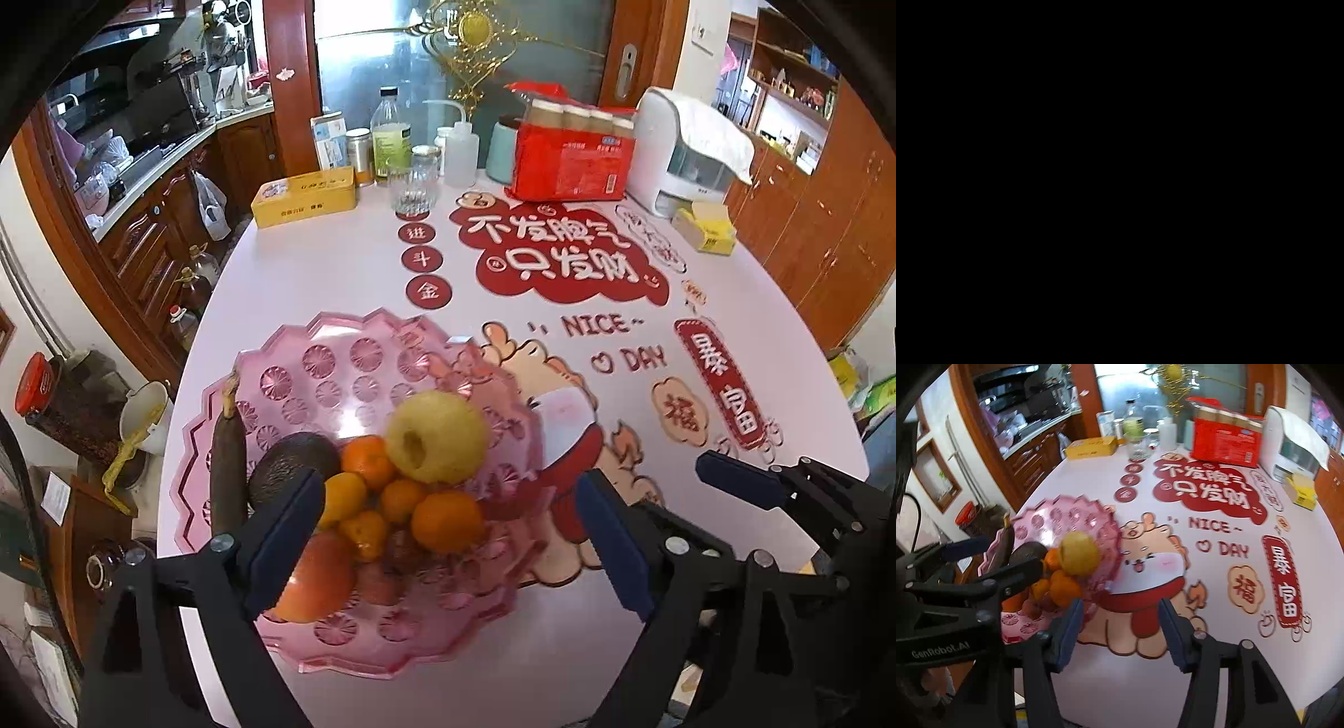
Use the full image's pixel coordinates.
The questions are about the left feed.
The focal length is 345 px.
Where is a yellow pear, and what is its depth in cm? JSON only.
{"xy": [438, 438], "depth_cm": 21.3}
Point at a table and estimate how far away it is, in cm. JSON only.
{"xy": [314, 270], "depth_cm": 42.9}
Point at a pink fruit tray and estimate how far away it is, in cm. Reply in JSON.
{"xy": [359, 359], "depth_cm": 29.5}
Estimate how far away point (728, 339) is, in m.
0.397
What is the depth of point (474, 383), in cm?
26.9
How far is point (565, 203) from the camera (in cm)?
57.7
